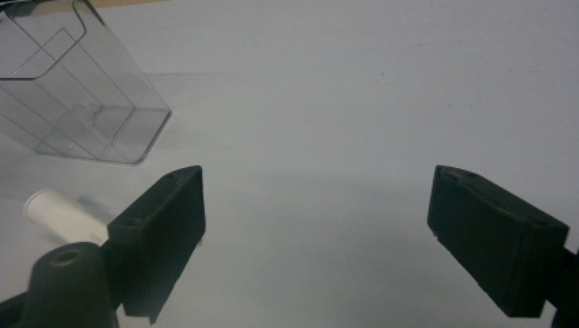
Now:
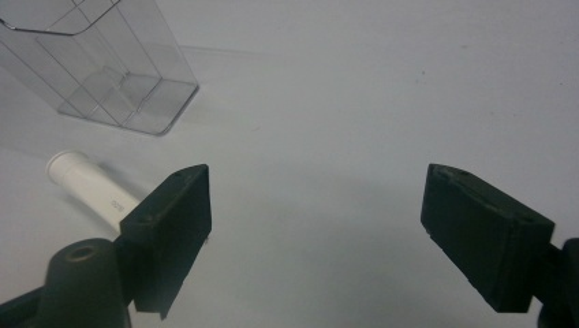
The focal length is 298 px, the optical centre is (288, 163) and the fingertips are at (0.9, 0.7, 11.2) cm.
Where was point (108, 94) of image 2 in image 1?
[81, 131]
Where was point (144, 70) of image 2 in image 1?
[116, 102]
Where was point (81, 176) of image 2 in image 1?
[59, 214]
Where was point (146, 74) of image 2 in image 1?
[119, 105]
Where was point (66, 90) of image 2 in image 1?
[40, 132]
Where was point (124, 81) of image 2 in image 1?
[97, 115]
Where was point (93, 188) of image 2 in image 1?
[71, 224]
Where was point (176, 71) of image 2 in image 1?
[148, 99]
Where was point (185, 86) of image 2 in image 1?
[157, 113]
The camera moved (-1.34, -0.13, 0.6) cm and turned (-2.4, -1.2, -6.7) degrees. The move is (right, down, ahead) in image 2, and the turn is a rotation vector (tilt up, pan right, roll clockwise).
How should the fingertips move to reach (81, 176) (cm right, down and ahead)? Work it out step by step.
In image 1: (59, 214)
Lens distortion: small
Without the rotation = (59, 214) rotated by (2.4, 1.2, 6.7) degrees = (66, 174)
Shift in x = 66 − 81 = -15 px
Pixels from centre = 66 − 288 = -222 px
Depth = (focal length × move right − pixels from centre × move ahead) / shift = (298 × (-1.34) − (-222) × 0.6) / (-15) = (-399.32 − (-133.2)) / (-15) = -266.12 / (-15) = 17.7 cm
Right of the camera ≈ -12.5 cm
Down from the camera ≈ 0.8 cm
Offset = (right, down, depth) − fingertips = (-12.5, 0.8, 17.7) − (0.9, 0.7, 11.2) = (-13.4, 0.1, 6.5) cm
Between the fingers? no
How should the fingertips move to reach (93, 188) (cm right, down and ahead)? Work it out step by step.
In image 1: (71, 224)
Lens distortion: small
Without the rotation = (71, 224) rotated by (2.4, 1.2, 6.7) degrees = (77, 186)
Shift in x = 77 − 93 = -16 px
Pixels from centre = 77 − 288 = -211 px
Depth = (focal length × move right − pixels from centre × move ahead) / shift = (298 × (-1.34) − (-211) × 0.6) / (-16) = (-399.32 − (-126.6)) / (-16) = -272.72 / (-16) = 17.0 cm
Right of the camera ≈ -11.3 cm
Down from the camera ≈ 1.5 cm
Offset = (right, down, depth) − fingertips = (-11.3, 1.5, 17.0) − (0.9, 0.7, 11.2) = (-12.2, 0.8, 5.8) cm
Between the fingers? no
